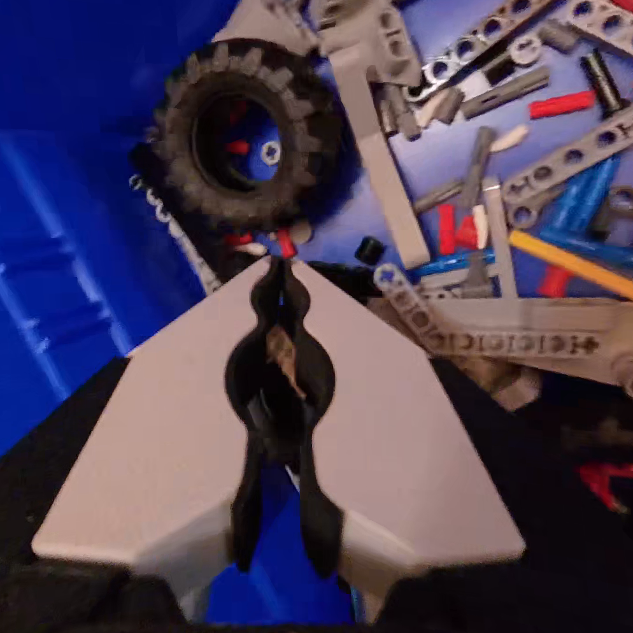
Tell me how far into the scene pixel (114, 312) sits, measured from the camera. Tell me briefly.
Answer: About 6.1in from the camera.
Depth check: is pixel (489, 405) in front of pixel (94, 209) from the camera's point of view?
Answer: Yes.
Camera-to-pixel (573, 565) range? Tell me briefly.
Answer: Roughly 2.6in.
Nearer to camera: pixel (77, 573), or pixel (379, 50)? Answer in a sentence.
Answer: Pixel (77, 573) is nearer.
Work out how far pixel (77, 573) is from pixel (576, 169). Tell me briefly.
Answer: Roughly 5.7in in a straight line.
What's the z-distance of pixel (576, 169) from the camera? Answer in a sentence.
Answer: I'd estimate 5.6in.
